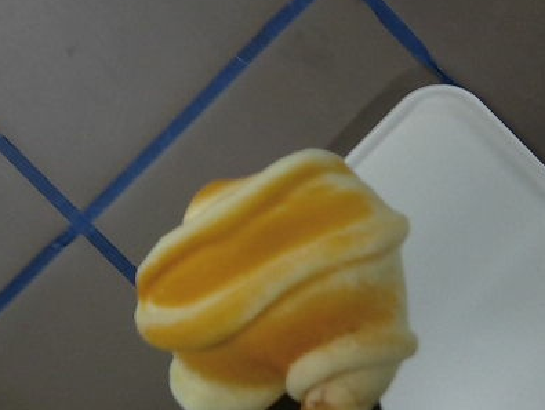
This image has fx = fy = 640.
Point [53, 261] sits 444 mm from the camera.
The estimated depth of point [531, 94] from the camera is 399 mm.
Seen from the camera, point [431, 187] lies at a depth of 413 mm.
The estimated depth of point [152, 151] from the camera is 425 mm.
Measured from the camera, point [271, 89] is 411 mm away.
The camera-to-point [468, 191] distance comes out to 412 mm.
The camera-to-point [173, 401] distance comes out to 457 mm.
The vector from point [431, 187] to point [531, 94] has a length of 86 mm.
